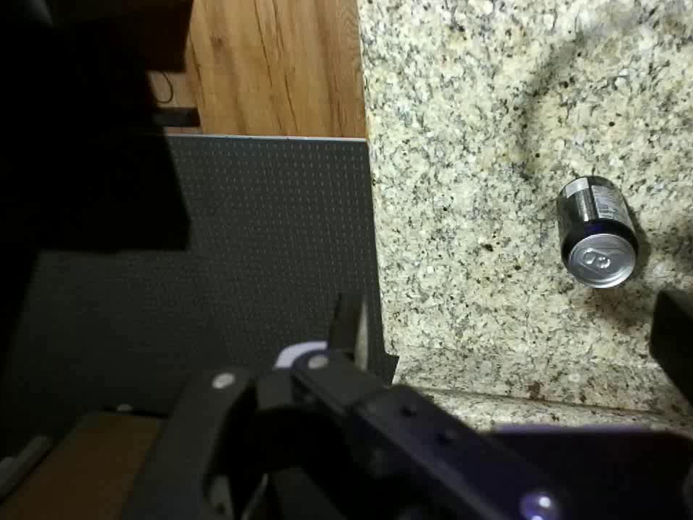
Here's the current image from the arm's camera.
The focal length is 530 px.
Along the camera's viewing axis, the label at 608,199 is 48.4 cm out.
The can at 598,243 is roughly 6.1 cm across.
